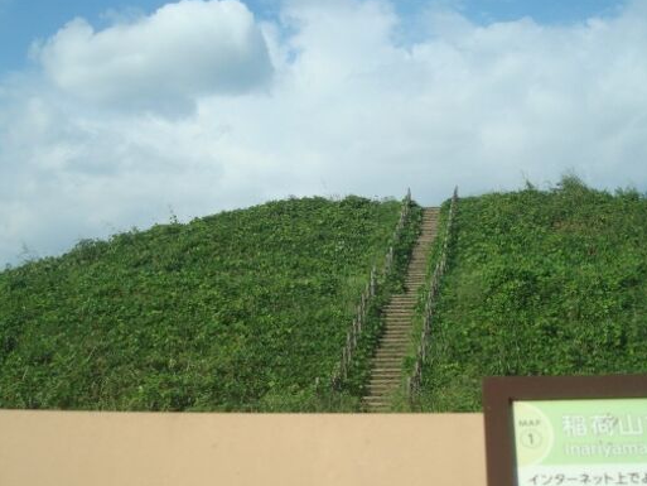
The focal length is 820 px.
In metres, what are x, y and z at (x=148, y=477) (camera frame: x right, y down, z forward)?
(-1.86, 2.49, 8.68)

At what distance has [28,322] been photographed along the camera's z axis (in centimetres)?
1883

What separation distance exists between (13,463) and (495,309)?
11117mm

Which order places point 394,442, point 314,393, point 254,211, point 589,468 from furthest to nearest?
point 254,211 → point 314,393 → point 394,442 → point 589,468

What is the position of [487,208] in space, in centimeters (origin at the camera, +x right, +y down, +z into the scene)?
(526, -109, 2607)

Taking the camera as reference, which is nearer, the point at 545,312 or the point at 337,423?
the point at 337,423

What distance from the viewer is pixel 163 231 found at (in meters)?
26.3

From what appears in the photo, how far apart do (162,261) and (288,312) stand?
578 cm

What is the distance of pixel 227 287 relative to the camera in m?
20.0

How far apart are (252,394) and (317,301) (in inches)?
171

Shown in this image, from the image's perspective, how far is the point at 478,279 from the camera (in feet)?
64.1

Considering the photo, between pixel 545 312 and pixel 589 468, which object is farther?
pixel 545 312

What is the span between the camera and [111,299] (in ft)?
64.3

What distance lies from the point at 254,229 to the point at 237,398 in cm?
1078

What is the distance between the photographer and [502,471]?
6.39 metres

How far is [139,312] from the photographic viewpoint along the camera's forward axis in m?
18.8

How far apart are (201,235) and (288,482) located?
1724 centimetres

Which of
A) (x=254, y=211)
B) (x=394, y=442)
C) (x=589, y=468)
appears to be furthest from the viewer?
(x=254, y=211)

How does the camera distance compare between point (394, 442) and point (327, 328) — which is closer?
point (394, 442)

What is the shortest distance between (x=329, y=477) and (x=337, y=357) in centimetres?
849

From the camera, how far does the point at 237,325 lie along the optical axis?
58.6 ft

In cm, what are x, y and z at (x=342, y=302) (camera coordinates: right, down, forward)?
(45, 141, 1937)

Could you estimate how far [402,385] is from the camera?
15911mm
